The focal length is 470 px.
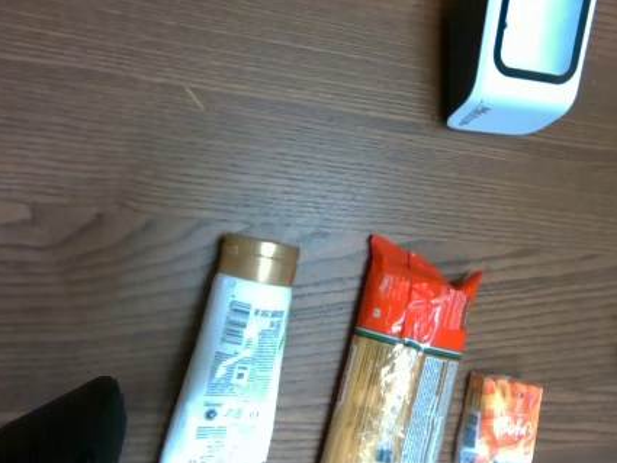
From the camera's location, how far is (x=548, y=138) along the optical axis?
39.9cm

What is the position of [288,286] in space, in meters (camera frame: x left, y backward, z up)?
(0.012, -0.307, -0.036)

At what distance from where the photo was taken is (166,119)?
0.330 meters

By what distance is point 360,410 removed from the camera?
1.032ft

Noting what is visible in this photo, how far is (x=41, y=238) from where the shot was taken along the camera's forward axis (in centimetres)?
31.0

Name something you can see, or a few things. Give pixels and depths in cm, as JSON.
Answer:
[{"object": "scanner", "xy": [526, 48], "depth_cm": 31.3}]

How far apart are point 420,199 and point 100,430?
30.9cm

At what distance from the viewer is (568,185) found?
40.0 centimetres

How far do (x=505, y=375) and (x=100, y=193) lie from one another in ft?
1.092

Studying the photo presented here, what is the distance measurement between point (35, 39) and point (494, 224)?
1.148ft

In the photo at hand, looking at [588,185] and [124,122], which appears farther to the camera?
[588,185]

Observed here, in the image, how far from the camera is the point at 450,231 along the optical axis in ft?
1.217

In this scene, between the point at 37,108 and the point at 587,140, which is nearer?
the point at 37,108

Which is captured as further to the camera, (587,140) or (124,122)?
(587,140)

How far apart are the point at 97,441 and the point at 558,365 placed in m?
0.398

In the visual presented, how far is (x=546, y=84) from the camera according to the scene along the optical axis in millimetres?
322

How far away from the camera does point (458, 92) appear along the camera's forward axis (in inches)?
13.90

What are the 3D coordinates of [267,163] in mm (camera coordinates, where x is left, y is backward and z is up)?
(28, -343, 48)
